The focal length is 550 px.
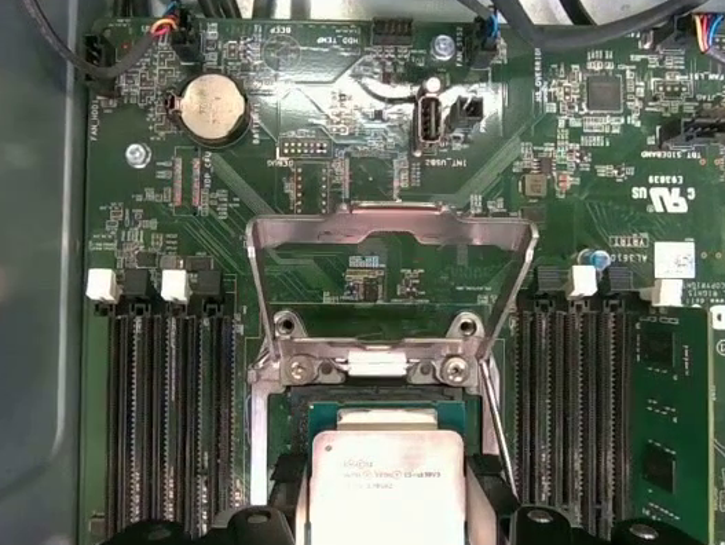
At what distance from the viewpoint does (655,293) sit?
15.3cm

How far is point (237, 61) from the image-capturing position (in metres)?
0.169

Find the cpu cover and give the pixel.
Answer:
(387, 227)

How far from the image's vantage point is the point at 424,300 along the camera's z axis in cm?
16.9

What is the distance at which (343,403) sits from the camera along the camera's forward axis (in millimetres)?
157

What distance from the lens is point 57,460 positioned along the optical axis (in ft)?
0.512

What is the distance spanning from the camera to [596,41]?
0.165 m

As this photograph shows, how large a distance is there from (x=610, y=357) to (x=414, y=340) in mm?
60

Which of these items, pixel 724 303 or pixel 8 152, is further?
pixel 724 303

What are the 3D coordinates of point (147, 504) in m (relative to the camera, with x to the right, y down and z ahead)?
(-0.065, 0.070, 0.164)

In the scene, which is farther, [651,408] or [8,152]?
[651,408]

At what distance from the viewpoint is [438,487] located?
15.4 centimetres

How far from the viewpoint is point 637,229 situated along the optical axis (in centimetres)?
17.2

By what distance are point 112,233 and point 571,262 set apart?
0.469ft

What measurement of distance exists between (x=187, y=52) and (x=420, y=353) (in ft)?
0.373

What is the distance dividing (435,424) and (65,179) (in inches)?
5.13

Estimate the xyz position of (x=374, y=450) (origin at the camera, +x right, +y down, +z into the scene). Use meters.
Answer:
(0.003, 0.050, 0.154)
